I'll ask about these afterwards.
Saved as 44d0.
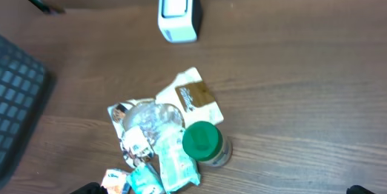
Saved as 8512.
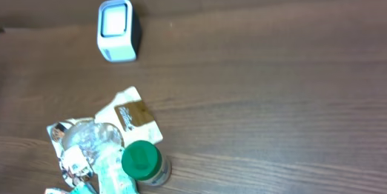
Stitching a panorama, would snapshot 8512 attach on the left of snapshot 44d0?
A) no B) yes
A
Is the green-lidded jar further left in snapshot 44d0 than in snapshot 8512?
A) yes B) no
B
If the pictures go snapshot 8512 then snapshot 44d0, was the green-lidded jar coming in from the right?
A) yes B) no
B
